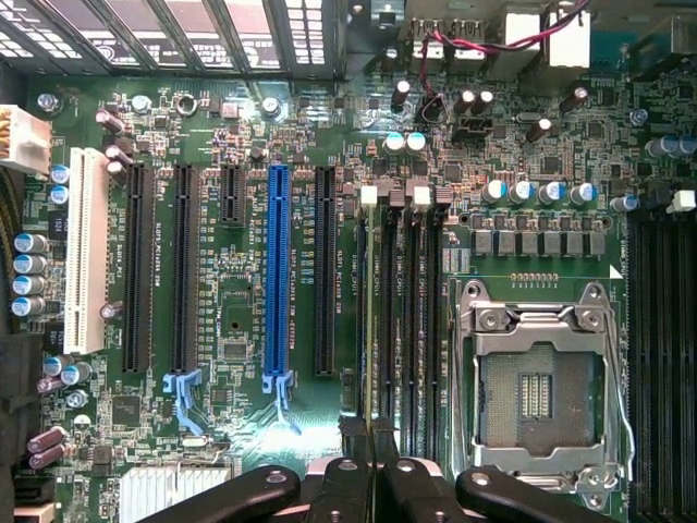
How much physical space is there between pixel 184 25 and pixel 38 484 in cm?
20.0

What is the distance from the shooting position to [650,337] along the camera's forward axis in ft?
0.647

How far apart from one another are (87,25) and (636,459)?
11.52 inches

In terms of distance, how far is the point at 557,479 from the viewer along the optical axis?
0.620 ft

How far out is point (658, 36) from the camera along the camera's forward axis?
185 millimetres

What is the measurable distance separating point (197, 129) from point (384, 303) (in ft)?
0.383

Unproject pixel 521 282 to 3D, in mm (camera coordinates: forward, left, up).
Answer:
(197, -80, -7)

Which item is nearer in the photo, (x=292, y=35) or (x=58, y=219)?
(x=292, y=35)

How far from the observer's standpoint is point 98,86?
195 millimetres

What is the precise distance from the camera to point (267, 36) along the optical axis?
16.5 cm

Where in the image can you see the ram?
(369,317)

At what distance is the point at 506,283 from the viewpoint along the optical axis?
7.73 inches

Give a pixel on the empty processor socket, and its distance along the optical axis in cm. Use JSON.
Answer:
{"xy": [539, 382], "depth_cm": 19.3}

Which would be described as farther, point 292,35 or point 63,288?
point 63,288

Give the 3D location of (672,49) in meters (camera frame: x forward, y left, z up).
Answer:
(0.178, -0.136, 0.091)

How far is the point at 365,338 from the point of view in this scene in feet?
0.625

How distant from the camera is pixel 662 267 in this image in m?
0.197

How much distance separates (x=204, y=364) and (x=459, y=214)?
134 millimetres
